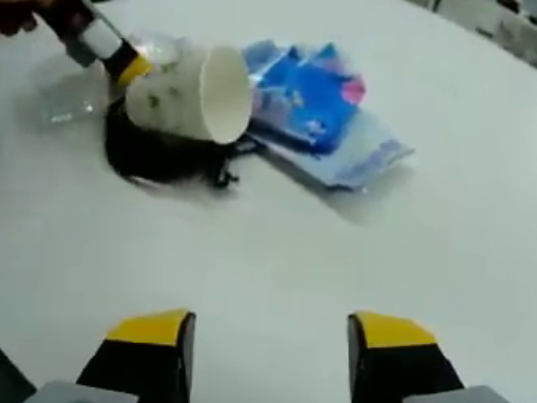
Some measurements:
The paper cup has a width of 59mm.
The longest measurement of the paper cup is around 95mm.
